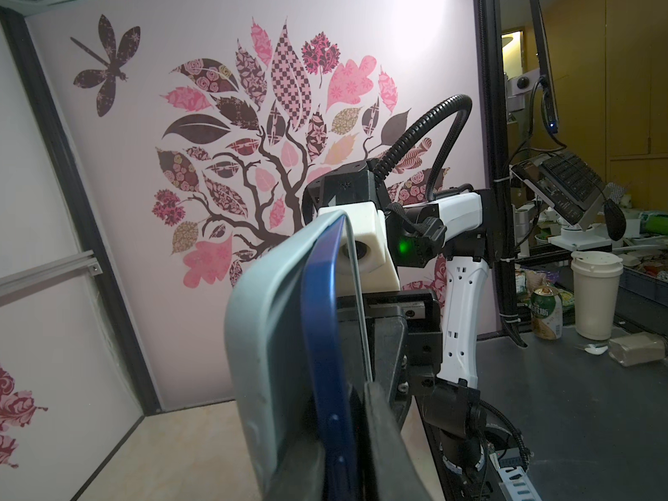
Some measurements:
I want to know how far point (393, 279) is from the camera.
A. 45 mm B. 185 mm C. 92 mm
B.
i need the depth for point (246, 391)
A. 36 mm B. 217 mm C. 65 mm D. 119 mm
C.
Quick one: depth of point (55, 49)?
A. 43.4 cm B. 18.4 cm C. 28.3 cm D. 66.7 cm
D.
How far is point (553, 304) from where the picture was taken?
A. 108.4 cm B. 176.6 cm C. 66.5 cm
C.
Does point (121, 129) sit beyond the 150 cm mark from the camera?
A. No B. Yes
A.
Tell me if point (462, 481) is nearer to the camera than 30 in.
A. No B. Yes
B.
